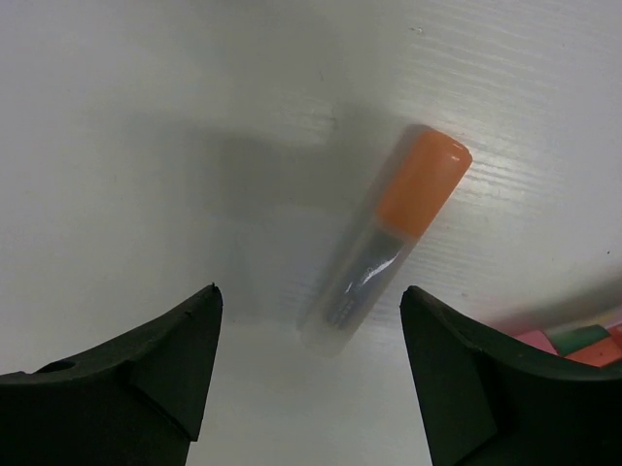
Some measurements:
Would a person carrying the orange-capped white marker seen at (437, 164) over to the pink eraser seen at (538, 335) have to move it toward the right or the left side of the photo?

right

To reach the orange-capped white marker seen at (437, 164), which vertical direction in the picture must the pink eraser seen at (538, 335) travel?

up

